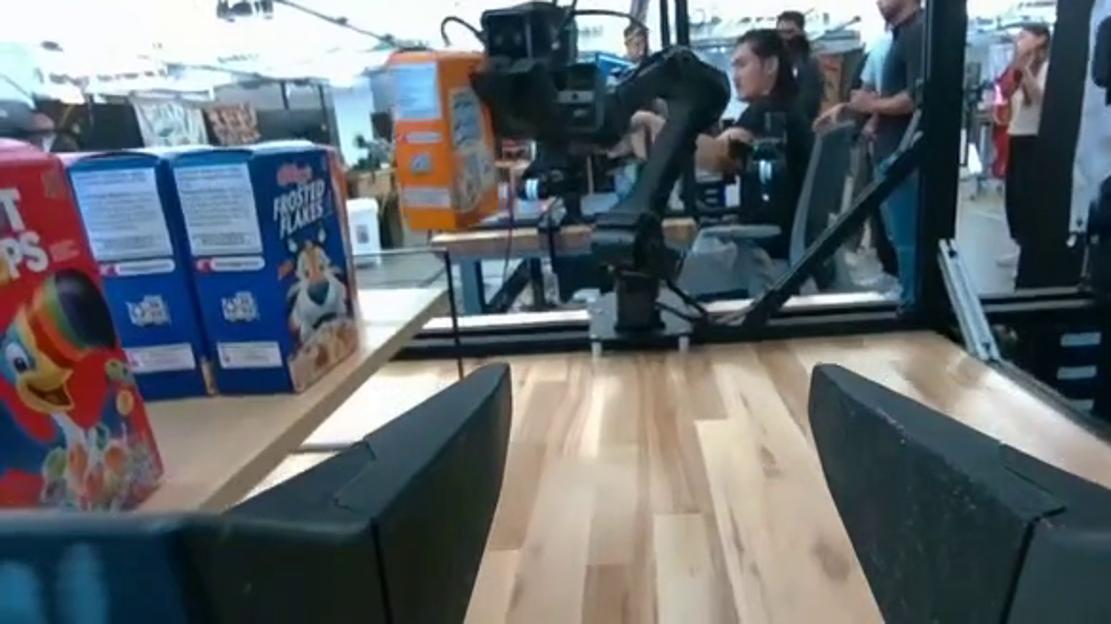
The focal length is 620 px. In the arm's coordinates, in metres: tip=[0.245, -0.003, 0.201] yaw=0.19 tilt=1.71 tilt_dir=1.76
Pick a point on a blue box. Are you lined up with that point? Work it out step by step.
Blue box: at (263, 223)
Spot straight below the gripper: below the image
Gap right in the image ≈ -0.177 m
Gap up in the image ≈ 0.187 m
Image right, in the arm's axes = (cos(yaw), sin(yaw)) = (cos(0.19), sin(0.19)) = (0.982, 0.189)
Image up, in the arm's axes = (-sin(yaw), cos(yaw)) = (-0.189, 0.982)
Move = gap right * image right + gap up * image up = -0.177 * (0.982, 0.189) + 0.187 * (-0.189, 0.982) = (-0.209, 0.150) m
Goal = tip + move = (0.245, -0.003) + (-0.209, 0.150) = (0.036, 0.147) m
Distance to move = sqrt((-0.209)^2 + 0.150^2) = 0.257 m
Lined up (within 0.02 m)? 0.257 >= 0.02, so no
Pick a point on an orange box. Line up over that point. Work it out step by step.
Orange box: at (442, 118)
Spot straight below the gripper: below the image
Gap right in the image ≈ -0.123 m
Gap up in the image ≈ 0.328 m
Image right, in the arm's axes = (cos(yaw), sin(yaw)) = (cos(0.19), sin(0.19)) = (0.982, 0.189)
Image up, in the arm's axes = (-sin(yaw), cos(yaw)) = (-0.189, 0.982)
Move = gap right * image right + gap up * image up = -0.123 * (0.982, 0.189) + 0.328 * (-0.189, 0.982) = (-0.183, 0.299) m
Goal = tip + move = (0.245, -0.003) + (-0.183, 0.299) = (0.062, 0.296) m
Distance to move = sqrt((-0.183)^2 + 0.299^2) = 0.351 m
Already lined up (within 0.02 m)? 0.351 >= 0.02, so no
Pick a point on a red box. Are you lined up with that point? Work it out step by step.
Red box: at (78, 446)
Spot straight below the gripper: below the image
Gap right in the image ≈ -0.184 m
Gap up in the image ≈ 0.075 m
Image right, in the arm's axes = (cos(yaw), sin(yaw)) = (cos(0.19), sin(0.19)) = (0.982, 0.189)
Image up, in the arm's axes = (-sin(yaw), cos(yaw)) = (-0.189, 0.982)
Move = gap right * image right + gap up * image up = -0.184 * (0.982, 0.189) + 0.075 * (-0.189, 0.982) = (-0.195, 0.039) m
Goal = tip + move = (0.245, -0.003) + (-0.195, 0.039) = (0.050, 0.036) m
Distance to move = sqrt((-0.195)^2 + 0.039^2) = 0.199 m
Lined up (within 0.02 m)? 0.199 >= 0.02, so no
